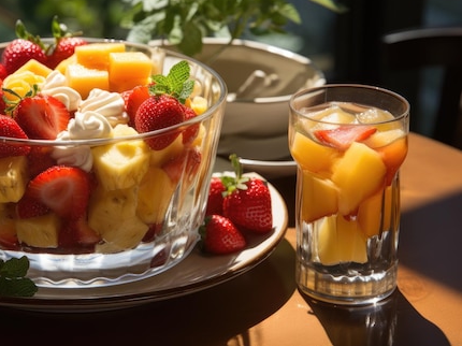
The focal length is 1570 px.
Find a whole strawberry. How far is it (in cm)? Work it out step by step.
Position in the image: (164, 104)
Edge pixels: (148, 145), (183, 61)
Apparent span = √((183 − 148)² + (145 − 61)²) = 91 px
Physical span ≈ 5.1 cm
Distance from the camera = focal length × physical span / apparent span = 1570 × 5.1 / 91 = 88.0 cm
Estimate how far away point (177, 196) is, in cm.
90.5
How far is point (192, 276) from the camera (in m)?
0.903
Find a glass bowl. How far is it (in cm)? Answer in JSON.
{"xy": [118, 198], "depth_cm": 86.9}
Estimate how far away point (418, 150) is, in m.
1.135
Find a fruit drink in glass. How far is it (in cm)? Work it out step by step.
Position in the image: (347, 190)
Edge pixels: (347, 302), (349, 85)
Apparent span = √((349 − 347)² + (302 − 85)²) = 217 px
Physical span ≈ 12.4 cm
Distance from the camera = focal length × physical span / apparent span = 1570 × 12.4 / 217 = 89.7 cm
